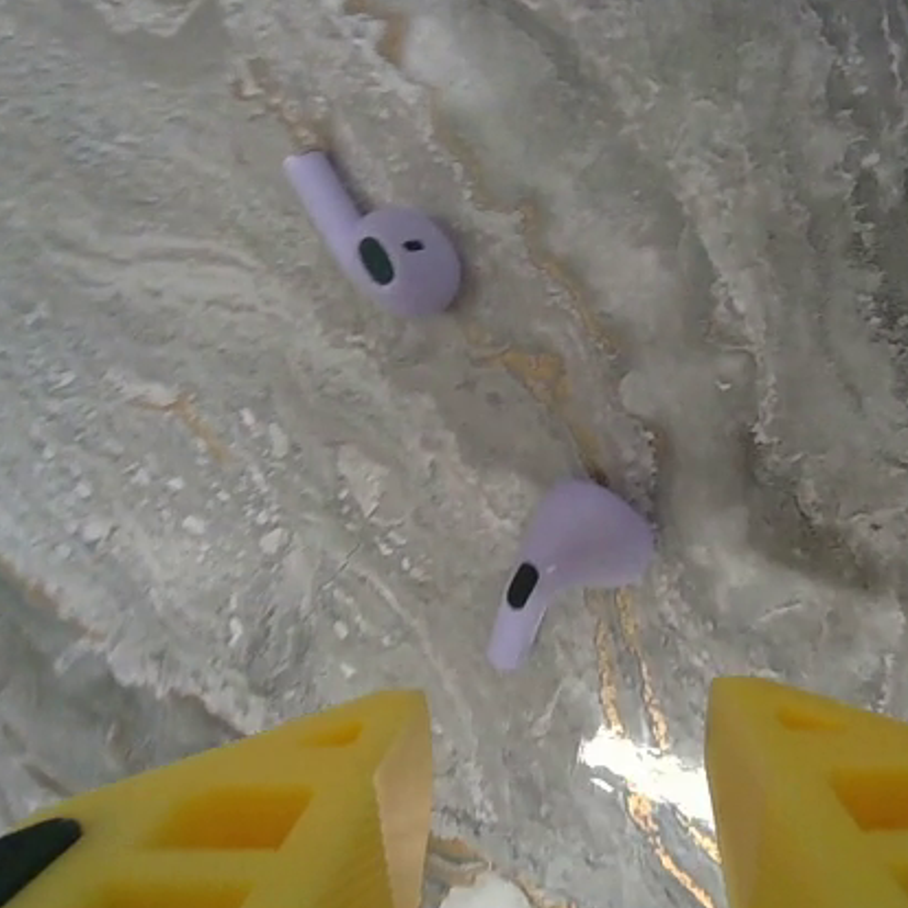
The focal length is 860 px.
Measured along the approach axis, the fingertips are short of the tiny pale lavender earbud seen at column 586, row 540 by 2 centimeters.
